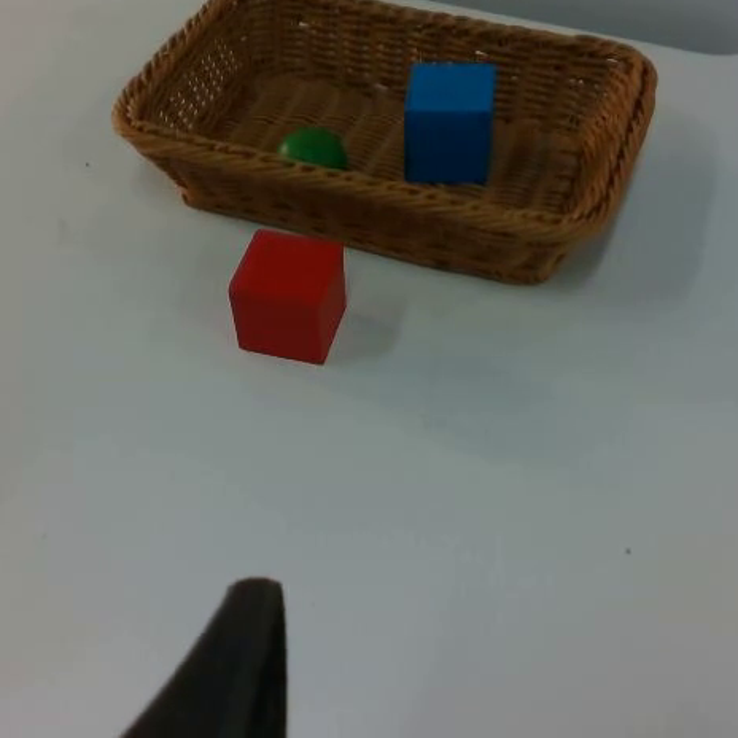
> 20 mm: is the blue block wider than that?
Yes.
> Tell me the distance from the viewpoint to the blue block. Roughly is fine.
558 mm from the camera.
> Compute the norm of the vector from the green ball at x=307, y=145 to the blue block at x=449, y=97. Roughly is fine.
Around 85 mm, point to point.
